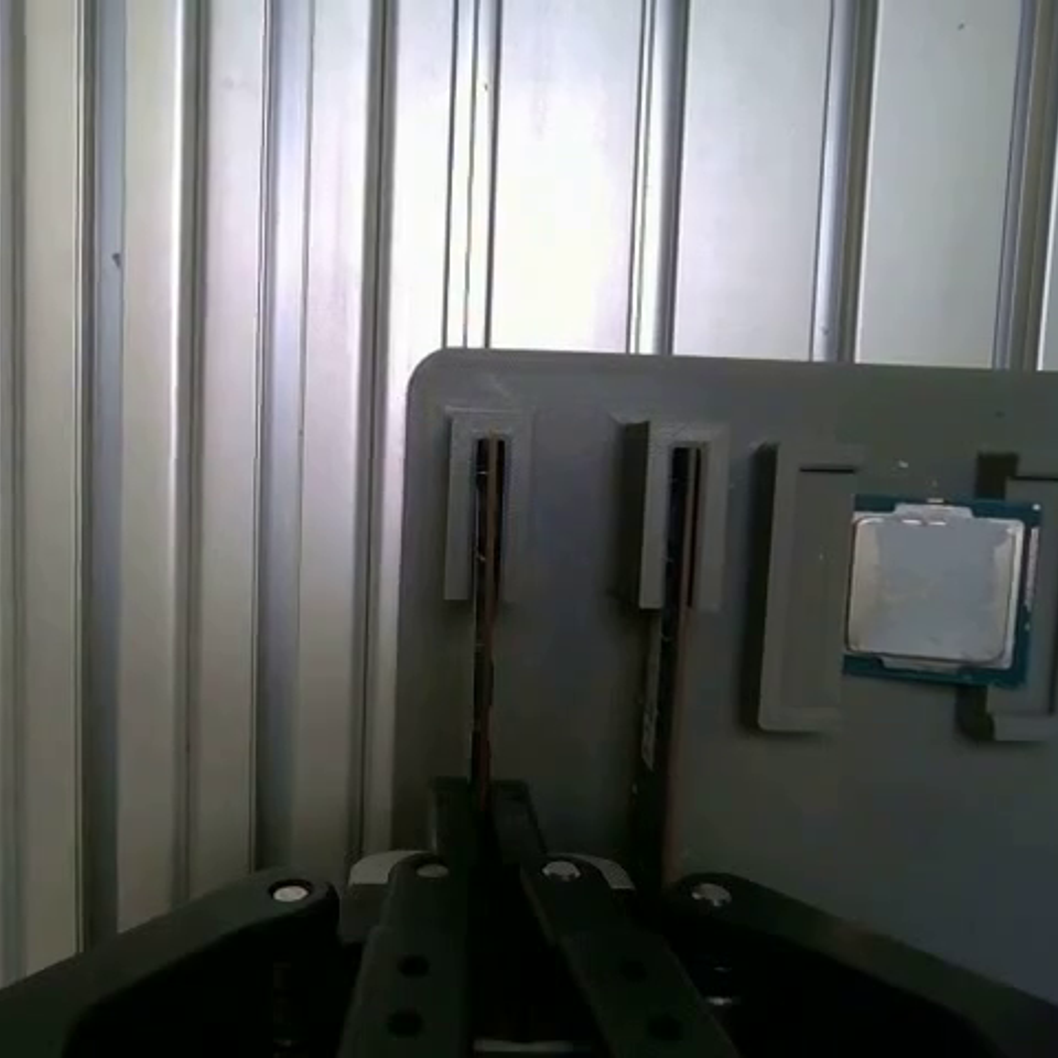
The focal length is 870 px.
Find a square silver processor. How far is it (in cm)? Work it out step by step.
Position in the image: (935, 571)
Edges: (930, 666), (941, 505)
Size in pixels = sqrt((941 - 930)**2 + (666 - 505)**2) = 161 px
Real size ~ 3.2 cm
Distance from the camera = focal length * real size / size in pixels = 870 * 3.2 / 161 = 17.3 cm
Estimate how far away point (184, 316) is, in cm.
18.7
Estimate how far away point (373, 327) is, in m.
0.19
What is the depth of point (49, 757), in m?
0.20
